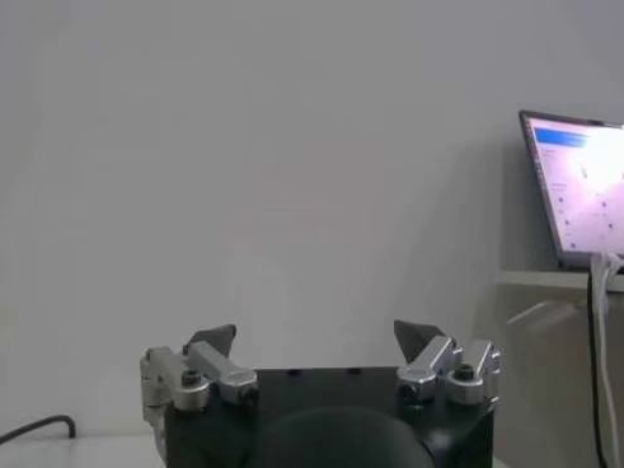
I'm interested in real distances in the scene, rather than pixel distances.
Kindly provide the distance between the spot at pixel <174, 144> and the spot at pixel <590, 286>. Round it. 22 inches
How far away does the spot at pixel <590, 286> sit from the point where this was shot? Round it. 19 inches
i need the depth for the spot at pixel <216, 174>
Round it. 24 inches
